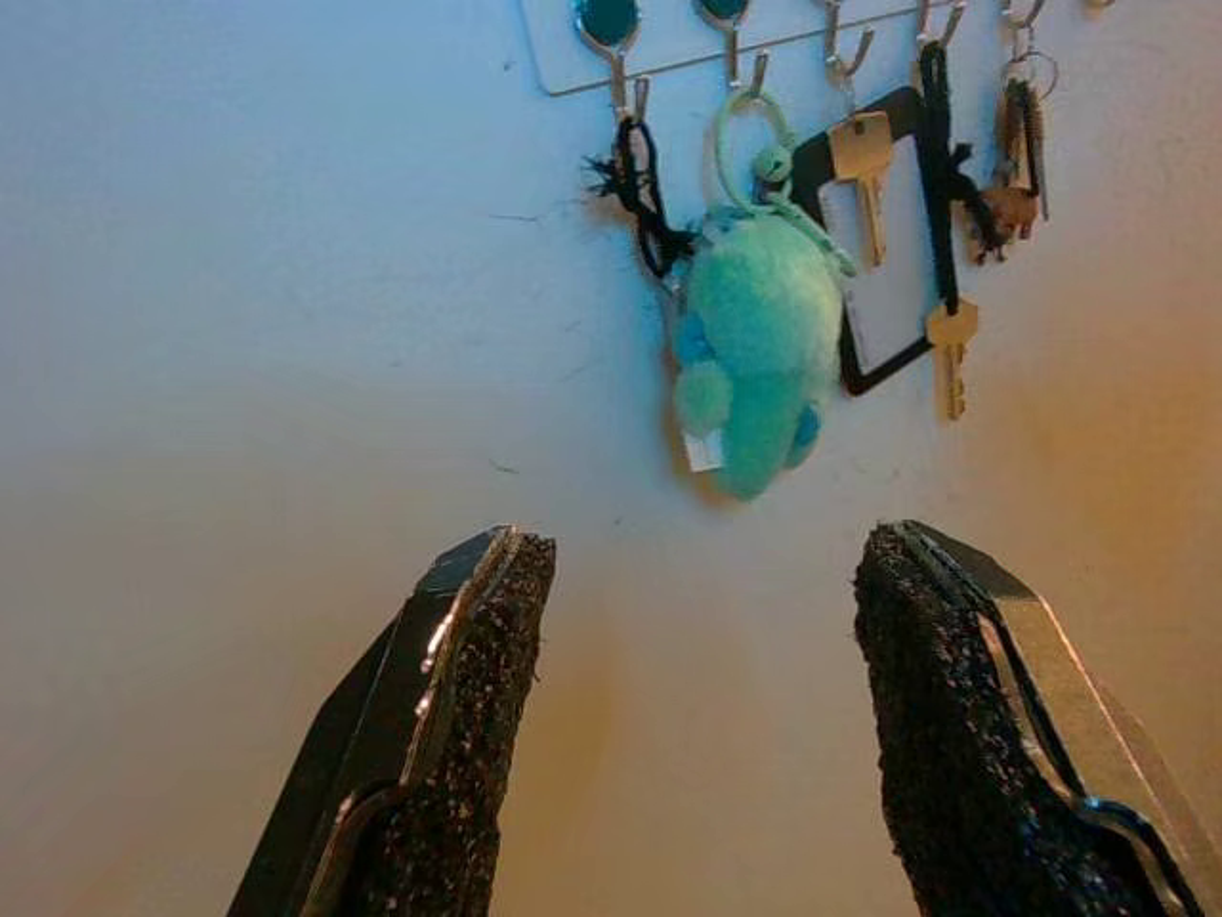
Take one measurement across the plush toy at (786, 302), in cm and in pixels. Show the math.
Physical span ≈ 5.5 cm
Opposite edges: (685, 282), (841, 314)
Apparent span = √((841 - 685)² + (314 - 282)²) = 159 px
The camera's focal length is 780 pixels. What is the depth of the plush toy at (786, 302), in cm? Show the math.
Distance = focal length · physical span / apparent span = 780 · 5.5 / 159 = 27.0 cm
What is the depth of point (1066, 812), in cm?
6.5
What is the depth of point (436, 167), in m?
0.240
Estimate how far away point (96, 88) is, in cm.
20.4
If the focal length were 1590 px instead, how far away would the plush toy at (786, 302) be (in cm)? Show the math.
Distance = focal length · physical span / apparent span = 1590 · 5.5 / 159 = 55.0 cm
